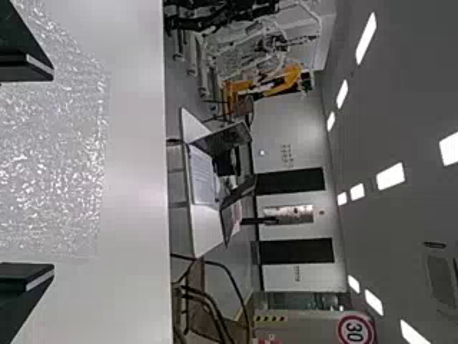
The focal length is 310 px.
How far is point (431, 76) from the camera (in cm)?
324.1
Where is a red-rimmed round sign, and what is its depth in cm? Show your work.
Pixel: (354, 327)
Edge pixels: (338, 328), (372, 328)
Span in the image = 372 - 338 = 34 px
Actual span: about 42.8 cm
Depth = focal length * actual span / span in the image = 310 * 42.8 / 34 = 390.2 cm
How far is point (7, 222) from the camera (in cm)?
26.4
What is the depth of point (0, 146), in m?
0.271
